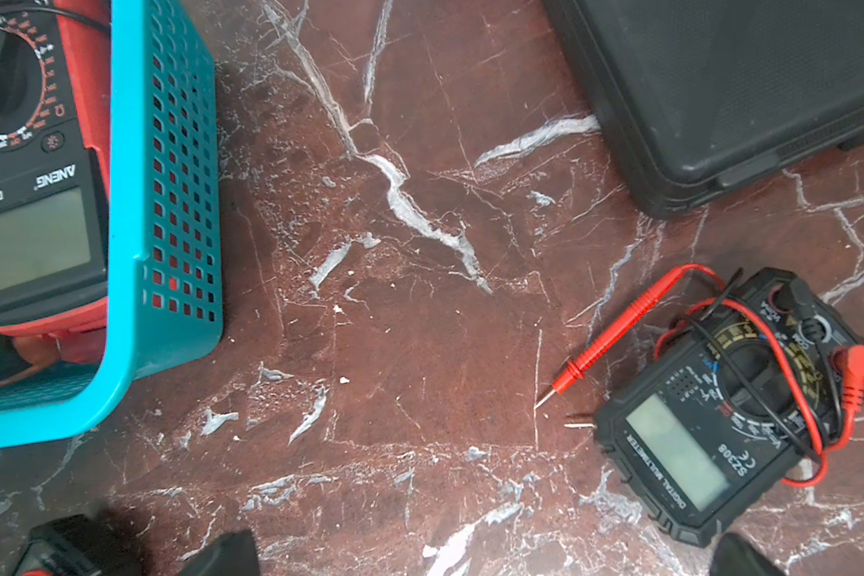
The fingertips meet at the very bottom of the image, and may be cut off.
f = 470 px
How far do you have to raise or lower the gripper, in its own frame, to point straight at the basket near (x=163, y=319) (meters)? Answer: For the arm to point straight at the basket near (x=163, y=319), its up/down shift in the end effector's frame is 0.025 m down.
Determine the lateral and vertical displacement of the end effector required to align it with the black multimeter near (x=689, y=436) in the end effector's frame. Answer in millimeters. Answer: Move the gripper 93 mm to the right and 58 mm down.
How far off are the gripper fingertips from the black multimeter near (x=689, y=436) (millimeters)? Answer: 146 mm from the fingertips.
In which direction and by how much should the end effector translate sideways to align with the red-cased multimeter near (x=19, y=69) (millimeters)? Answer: Probably 216 mm to the left.
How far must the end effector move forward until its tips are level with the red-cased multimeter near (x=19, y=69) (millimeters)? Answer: The red-cased multimeter near (x=19, y=69): 175 mm.
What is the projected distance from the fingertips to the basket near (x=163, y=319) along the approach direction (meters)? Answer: About 0.131 m.
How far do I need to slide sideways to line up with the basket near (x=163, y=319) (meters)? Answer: About 0.151 m to the left, I think.
